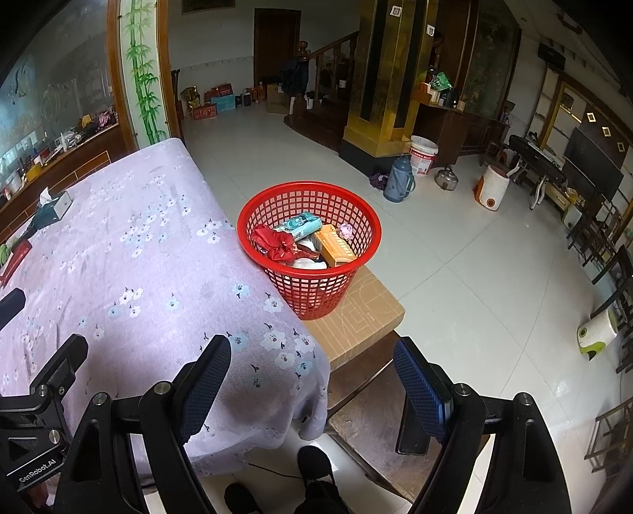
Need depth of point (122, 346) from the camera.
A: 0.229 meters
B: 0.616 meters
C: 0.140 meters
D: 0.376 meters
A: 0.229 meters
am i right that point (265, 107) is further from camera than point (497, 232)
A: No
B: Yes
B: Yes
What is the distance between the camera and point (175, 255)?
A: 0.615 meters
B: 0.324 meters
B: 0.324 meters
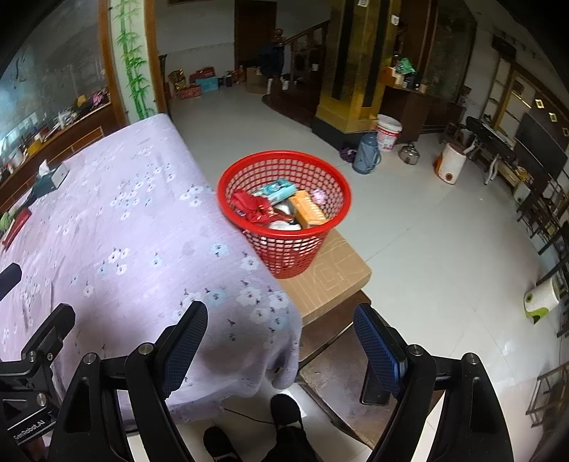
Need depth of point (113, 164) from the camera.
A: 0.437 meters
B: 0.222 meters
A: 0.437 meters
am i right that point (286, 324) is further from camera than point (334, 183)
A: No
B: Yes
A: No
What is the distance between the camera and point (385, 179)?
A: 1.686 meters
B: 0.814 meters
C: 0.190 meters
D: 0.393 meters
A: 1.686 meters
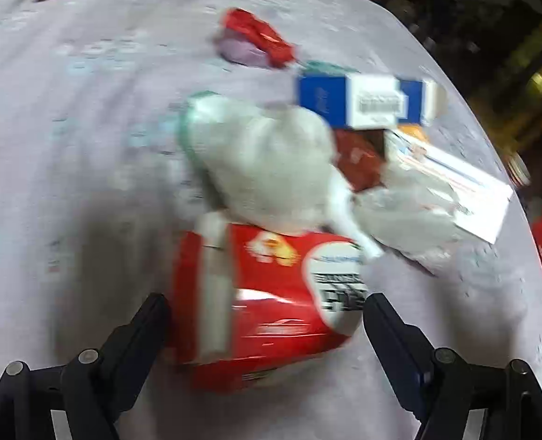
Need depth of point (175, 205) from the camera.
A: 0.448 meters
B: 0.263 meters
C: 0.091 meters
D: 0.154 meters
D: 0.154 meters
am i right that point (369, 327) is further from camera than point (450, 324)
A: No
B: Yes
A: No
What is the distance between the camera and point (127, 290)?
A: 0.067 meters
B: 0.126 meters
B: 0.126 meters
